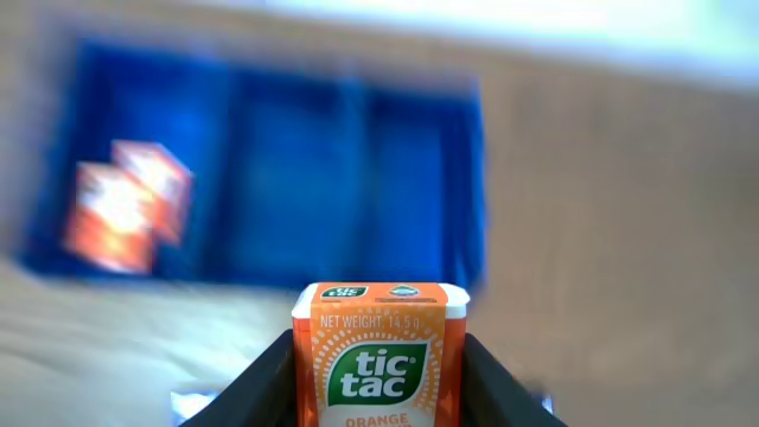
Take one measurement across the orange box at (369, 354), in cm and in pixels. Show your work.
Actual size: about 3.3 cm
Endpoints: (295, 354), (461, 354)
Size in pixels = 461 - 295 = 166 px
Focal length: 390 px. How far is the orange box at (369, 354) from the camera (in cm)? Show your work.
Distance = focal length * actual size / size in pixels = 390 * 3.3 / 166 = 7.8 cm
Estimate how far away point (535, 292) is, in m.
0.357
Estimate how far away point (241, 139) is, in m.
0.333
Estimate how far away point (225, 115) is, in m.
0.327
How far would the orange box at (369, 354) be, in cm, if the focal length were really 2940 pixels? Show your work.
Distance = focal length * actual size / size in pixels = 2940 * 3.3 / 166 = 58.4 cm
